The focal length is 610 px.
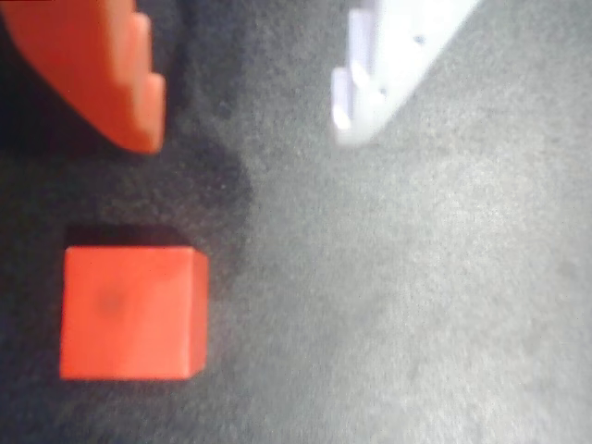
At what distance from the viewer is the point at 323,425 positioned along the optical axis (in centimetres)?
22.6

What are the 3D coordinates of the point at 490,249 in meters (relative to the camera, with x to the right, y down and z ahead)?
(0.070, 0.012, 0.242)

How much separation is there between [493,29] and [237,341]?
17.1cm

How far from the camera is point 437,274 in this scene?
0.239 m

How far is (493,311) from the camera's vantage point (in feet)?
0.781

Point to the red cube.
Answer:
(130, 314)

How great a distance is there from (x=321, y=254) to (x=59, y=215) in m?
0.102

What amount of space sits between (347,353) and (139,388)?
0.079 metres

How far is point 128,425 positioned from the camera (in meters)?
0.219

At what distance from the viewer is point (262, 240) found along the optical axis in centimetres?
23.5

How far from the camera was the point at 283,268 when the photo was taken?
9.23 inches

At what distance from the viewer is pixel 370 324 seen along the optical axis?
0.766 feet

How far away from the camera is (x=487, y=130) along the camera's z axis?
251 millimetres

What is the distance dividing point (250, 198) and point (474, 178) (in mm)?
91

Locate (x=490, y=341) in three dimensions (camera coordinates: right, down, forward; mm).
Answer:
(69, 48, 236)
